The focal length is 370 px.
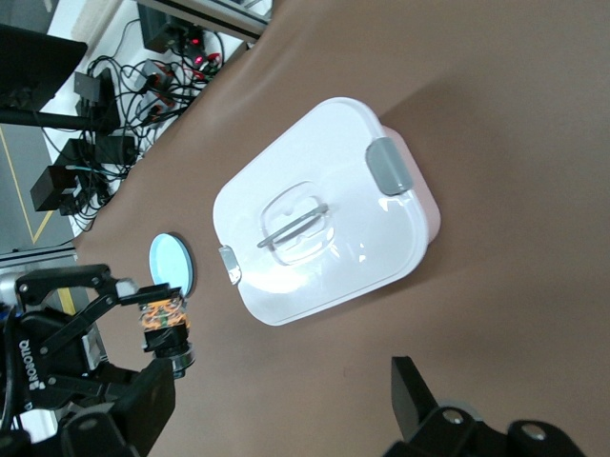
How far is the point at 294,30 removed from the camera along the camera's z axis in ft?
2.124

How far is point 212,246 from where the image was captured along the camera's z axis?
2.847 feet

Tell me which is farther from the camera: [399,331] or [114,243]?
[114,243]

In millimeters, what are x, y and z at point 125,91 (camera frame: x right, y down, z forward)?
(-505, -384, 1016)

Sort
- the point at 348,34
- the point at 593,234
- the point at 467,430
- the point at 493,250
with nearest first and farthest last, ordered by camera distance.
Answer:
the point at 467,430 → the point at 593,234 → the point at 493,250 → the point at 348,34

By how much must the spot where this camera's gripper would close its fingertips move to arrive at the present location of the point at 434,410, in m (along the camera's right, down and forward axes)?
(0.049, -0.005, -0.053)

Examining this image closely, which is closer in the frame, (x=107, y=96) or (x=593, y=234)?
(x=593, y=234)

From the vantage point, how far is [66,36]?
1215 millimetres

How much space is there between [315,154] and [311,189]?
0.150 ft

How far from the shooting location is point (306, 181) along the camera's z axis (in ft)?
1.596

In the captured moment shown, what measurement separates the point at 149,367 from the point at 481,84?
1.674 feet

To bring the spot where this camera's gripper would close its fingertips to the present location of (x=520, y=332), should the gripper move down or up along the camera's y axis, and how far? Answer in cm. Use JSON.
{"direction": "down", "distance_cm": 7.8}

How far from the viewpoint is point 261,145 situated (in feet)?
2.396

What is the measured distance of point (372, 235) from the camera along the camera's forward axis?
43.5 centimetres

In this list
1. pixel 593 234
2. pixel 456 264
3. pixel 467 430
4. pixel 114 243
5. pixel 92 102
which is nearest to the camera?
pixel 467 430

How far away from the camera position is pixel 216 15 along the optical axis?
594 millimetres

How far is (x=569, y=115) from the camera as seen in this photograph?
428mm

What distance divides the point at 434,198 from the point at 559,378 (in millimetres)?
282

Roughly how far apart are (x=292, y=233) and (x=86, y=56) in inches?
42.44

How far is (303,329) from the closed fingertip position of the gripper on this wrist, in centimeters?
57.8

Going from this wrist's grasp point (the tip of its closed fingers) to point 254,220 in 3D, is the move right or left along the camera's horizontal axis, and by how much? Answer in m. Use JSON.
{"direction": "left", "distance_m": 0.068}

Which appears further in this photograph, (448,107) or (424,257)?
(424,257)

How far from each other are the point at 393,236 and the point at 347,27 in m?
0.375

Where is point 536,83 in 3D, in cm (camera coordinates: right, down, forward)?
(27.9, -17.9, 44.4)

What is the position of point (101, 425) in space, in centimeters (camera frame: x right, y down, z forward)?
(-5.8, 5.5, 10.3)

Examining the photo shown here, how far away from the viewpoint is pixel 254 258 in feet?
1.849

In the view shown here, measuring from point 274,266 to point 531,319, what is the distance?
0.352m
